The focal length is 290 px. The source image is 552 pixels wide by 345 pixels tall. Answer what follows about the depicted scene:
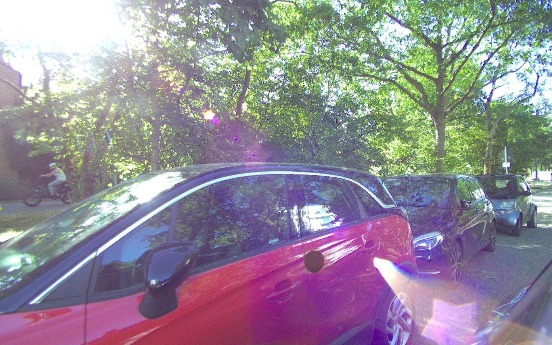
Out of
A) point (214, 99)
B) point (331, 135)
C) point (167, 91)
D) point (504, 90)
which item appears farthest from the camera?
point (504, 90)

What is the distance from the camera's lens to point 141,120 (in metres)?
8.01

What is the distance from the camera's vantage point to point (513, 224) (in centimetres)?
705

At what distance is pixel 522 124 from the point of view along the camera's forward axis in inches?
1082

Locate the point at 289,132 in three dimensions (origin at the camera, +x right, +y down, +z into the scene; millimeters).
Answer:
(740, -1491, 11910)

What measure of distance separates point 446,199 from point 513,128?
1067 inches

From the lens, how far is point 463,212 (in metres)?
4.28

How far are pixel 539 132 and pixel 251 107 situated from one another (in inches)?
1326

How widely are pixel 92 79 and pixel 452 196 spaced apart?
538 cm

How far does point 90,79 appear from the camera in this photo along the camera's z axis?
144 inches

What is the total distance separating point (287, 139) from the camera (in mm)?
12233

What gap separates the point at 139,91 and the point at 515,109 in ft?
102

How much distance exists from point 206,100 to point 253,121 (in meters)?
5.87

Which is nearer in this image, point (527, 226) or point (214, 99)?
point (214, 99)

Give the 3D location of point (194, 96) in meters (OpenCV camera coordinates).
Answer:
(-1.25, -1.13, 4.60)

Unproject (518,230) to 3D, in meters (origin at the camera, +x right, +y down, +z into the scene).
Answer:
(6.09, 1.47, 7.05)

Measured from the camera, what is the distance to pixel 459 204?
4.29 metres

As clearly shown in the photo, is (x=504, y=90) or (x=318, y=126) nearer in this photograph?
(x=318, y=126)

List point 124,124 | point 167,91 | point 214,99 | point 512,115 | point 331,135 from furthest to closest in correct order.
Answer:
point 512,115 > point 124,124 > point 331,135 > point 214,99 > point 167,91

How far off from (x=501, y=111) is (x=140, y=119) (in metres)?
28.8

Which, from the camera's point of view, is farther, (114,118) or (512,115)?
(512,115)

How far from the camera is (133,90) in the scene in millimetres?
5203

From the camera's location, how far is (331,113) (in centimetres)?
1082
